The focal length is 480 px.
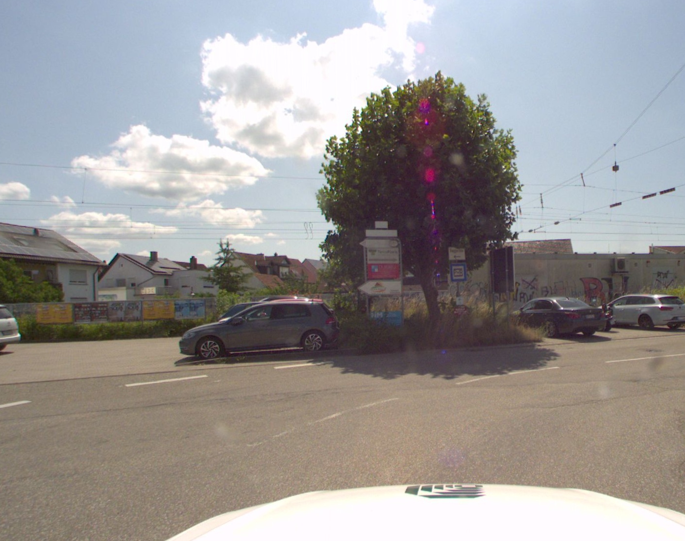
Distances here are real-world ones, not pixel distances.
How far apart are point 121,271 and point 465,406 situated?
223 ft

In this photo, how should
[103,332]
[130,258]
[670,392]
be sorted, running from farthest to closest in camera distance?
[130,258] → [103,332] → [670,392]

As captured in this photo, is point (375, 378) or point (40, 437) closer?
point (40, 437)

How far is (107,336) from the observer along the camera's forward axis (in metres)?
22.0

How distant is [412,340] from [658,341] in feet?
25.4

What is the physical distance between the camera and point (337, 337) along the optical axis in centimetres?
1370

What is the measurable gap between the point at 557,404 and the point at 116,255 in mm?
68817

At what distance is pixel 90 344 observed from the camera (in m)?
20.0

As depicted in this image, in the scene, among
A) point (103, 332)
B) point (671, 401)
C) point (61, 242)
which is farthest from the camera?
point (61, 242)

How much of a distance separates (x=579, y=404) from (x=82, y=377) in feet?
34.0

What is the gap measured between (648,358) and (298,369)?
8250 millimetres

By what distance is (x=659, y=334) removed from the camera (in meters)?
14.7

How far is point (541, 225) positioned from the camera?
33.7m

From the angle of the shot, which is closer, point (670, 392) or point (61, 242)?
point (670, 392)

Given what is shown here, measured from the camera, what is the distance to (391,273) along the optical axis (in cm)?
1508

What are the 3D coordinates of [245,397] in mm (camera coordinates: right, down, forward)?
(-1561, 2126, 8412)

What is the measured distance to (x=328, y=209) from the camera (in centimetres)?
1663

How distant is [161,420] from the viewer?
6.95m

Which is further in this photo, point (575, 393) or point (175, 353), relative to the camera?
point (175, 353)

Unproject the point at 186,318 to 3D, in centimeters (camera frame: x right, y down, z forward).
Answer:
(-669, 220, 2306)

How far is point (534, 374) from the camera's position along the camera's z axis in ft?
29.2

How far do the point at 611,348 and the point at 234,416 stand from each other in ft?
34.4

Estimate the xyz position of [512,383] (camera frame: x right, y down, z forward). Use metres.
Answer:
(3.14, 2.04, 8.19)
